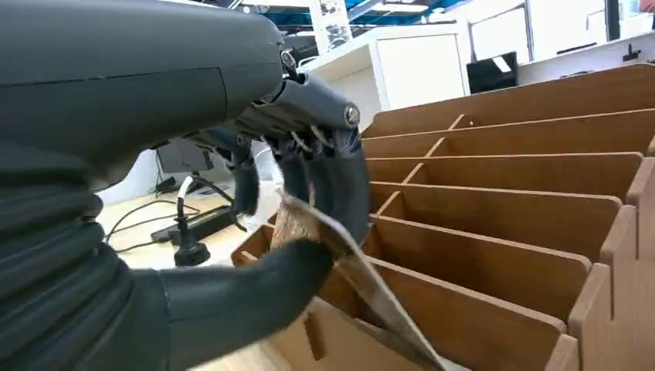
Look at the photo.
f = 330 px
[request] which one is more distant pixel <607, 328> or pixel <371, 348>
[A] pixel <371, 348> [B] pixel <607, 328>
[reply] A
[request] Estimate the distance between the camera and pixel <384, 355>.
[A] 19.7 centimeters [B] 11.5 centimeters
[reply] B
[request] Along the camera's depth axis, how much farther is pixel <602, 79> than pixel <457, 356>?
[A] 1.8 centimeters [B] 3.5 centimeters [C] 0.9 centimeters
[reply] B
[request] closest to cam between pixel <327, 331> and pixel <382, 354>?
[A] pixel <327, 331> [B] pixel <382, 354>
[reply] B
